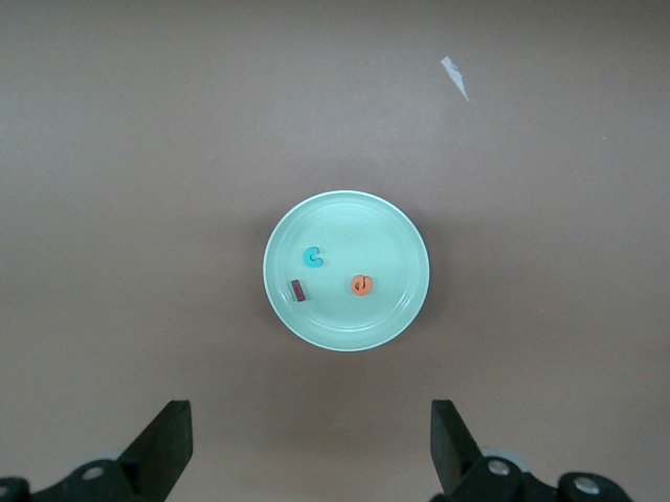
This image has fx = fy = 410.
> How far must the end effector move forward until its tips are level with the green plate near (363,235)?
roughly 332 mm
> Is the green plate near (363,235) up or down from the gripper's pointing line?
up
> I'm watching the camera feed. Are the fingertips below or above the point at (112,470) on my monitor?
above
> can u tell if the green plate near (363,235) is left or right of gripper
right
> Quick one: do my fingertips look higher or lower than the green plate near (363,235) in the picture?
lower
